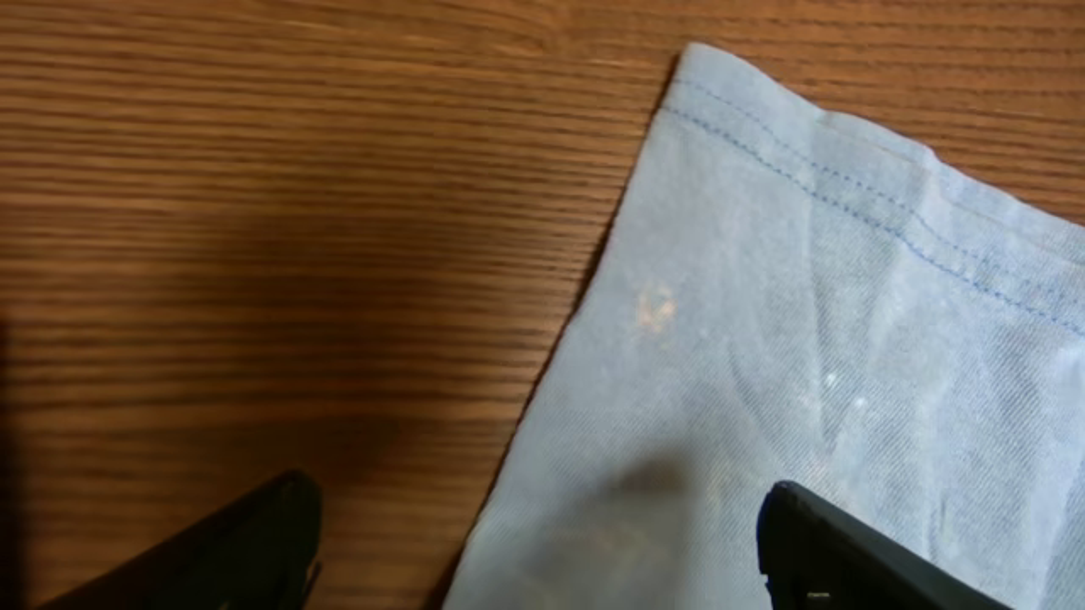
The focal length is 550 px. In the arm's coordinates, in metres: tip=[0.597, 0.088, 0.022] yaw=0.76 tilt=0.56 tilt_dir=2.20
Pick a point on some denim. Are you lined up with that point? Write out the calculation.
Denim: pixel (823, 338)
Where the gripper would land: (530, 472)
Gap right in the picture ≈ 0.068 m
Gap up in the picture ≈ 0.031 m
Picture right, in the arm's axes = (cos(yaw), sin(yaw)) = (cos(0.76), sin(0.76)) = (0.725, 0.689)
Picture up, in the arm's axes = (-sin(yaw), cos(yaw)) = (-0.689, 0.725)
Move = gap right * picture right + gap up * picture up = 0.068 * (0.725, 0.689) + 0.031 * (-0.689, 0.725) = (0.028, 0.069) m
New position = tip + move = (0.597, 0.088) + (0.028, 0.069) = (0.625, 0.157) m
Length of the move = sqrt(0.028^2 + 0.069^2) = 0.074 m
Lined up (within 0.02 m)? 0.074 >= 0.02, so no
